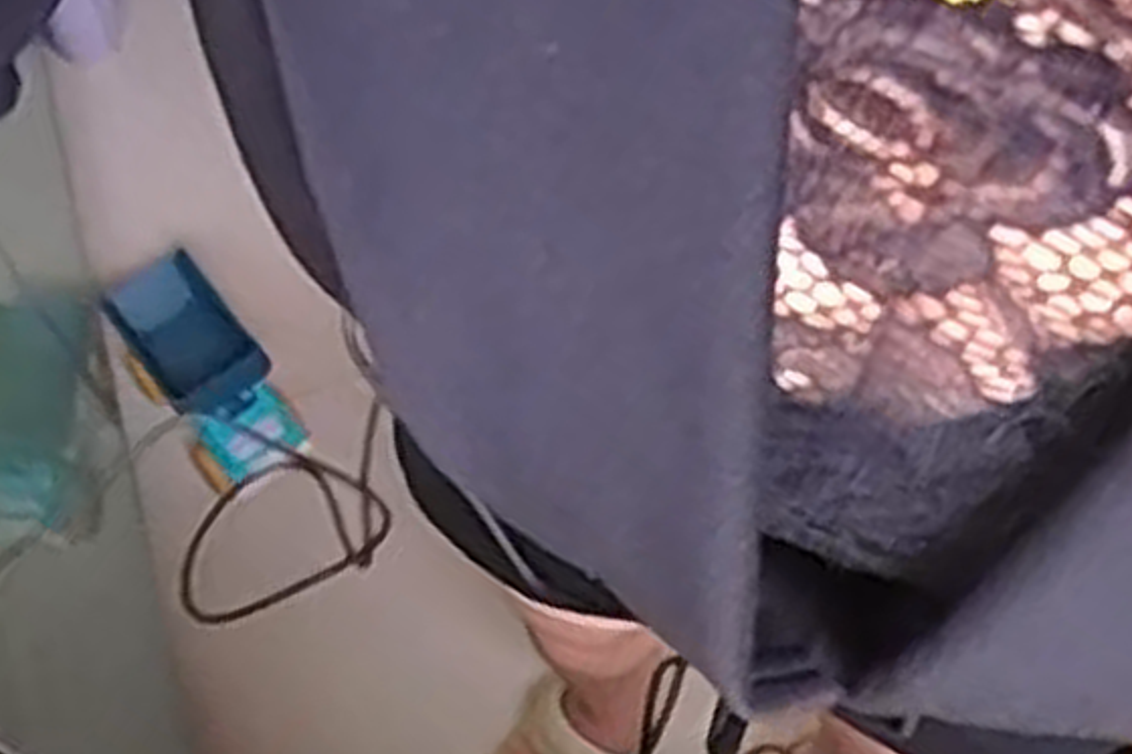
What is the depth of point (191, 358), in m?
1.358
